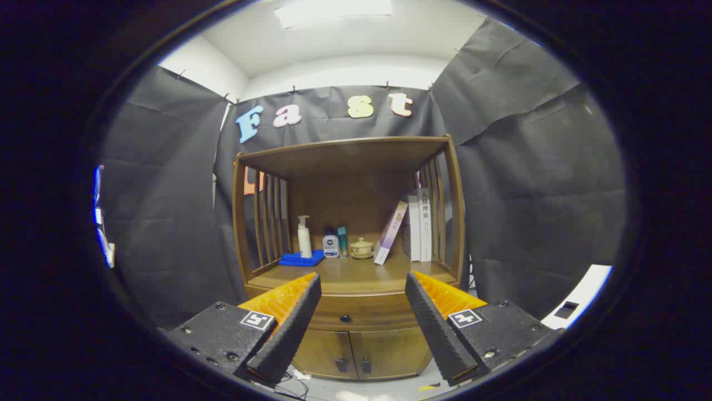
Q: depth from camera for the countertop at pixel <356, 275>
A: The camera is 0.459 m from the countertop at pixel <356, 275>.
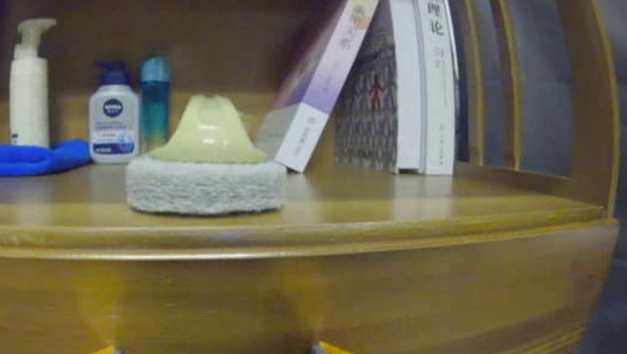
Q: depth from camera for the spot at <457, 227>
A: The camera is 0.163 m from the spot at <457, 227>.
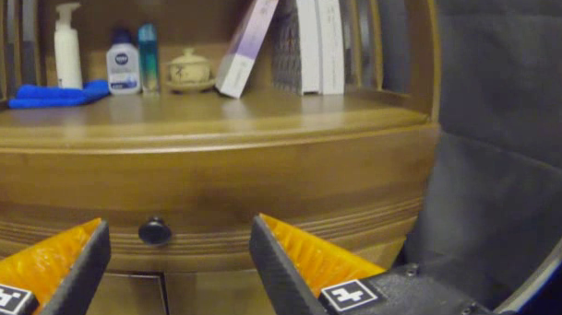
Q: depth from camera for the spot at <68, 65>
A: The camera is 0.365 m from the spot at <68, 65>.
